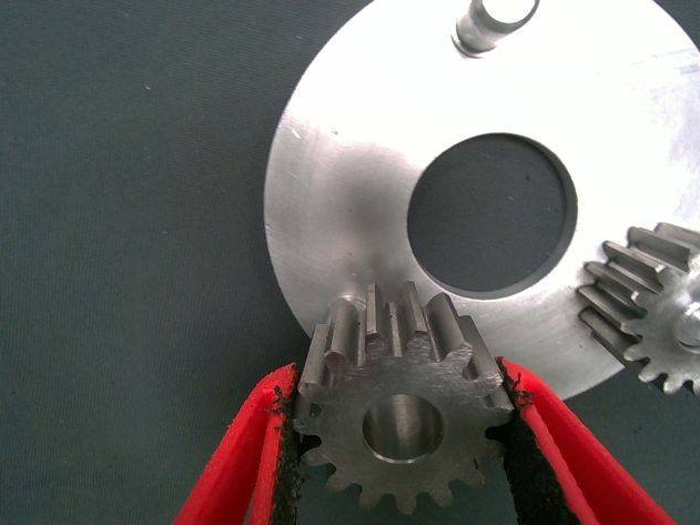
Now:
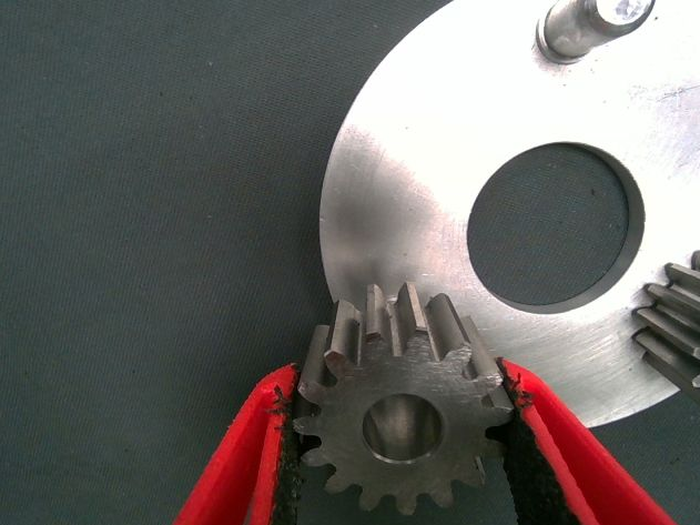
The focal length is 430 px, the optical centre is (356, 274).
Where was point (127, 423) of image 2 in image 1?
[112, 432]
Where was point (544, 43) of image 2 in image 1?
[457, 40]
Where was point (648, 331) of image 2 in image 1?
[591, 309]
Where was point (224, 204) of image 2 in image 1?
[177, 220]
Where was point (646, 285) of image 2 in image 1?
[586, 264]
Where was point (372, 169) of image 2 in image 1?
[308, 175]
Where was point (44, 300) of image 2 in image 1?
[22, 323]
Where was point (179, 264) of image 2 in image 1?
[142, 279]
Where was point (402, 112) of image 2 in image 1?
[330, 118]
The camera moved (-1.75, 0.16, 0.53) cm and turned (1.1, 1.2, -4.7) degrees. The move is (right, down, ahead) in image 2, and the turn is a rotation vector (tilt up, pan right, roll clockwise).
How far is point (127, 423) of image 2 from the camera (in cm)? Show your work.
Match in image 1: (112, 432)
Lens distortion: small
Corrected for the turn = (112, 432) rotated by (-1.1, -1.2, 4.7) degrees = (85, 422)
Disparity in x = 85 − 127 = -42 px
Pixels from centre = 85 − 356 = -271 px
Depth = (focal length × move right − pixels from centre × move ahead) / disparity = (430 × (-1.75) − (-271) × 0.53) / (-42) = (-752.5 − (-143.63)) / (-42) = -608.87 / (-42) = 14.5 cm
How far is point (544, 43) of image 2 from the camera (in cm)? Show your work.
Match in image 1: (457, 40)
Lens distortion: small
Corrected for the turn = (457, 40) rotated by (-1.1, -1.2, 4.7) degrees = (465, 60)
Disparity in x = 465 − 544 = -79 px
Pixels from centre = 465 − 356 = 109 px
Depth = (focal length × move right − pixels from centre × move ahead) / disparity = (430 × (-1.75) − 109 × 0.53) / (-79) = (-752.5 − 57.77) / (-79) = -810.27 / (-79) = 10.3 cm
